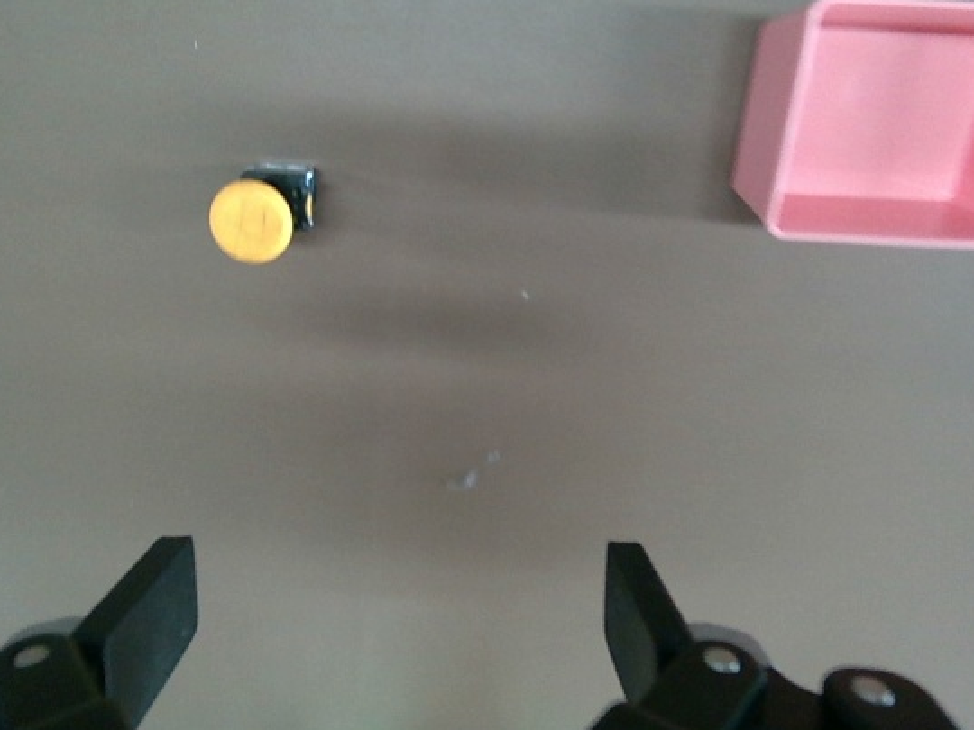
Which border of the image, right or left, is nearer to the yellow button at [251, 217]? left
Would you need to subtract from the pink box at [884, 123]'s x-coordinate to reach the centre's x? yes
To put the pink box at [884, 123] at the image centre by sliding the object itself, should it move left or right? left
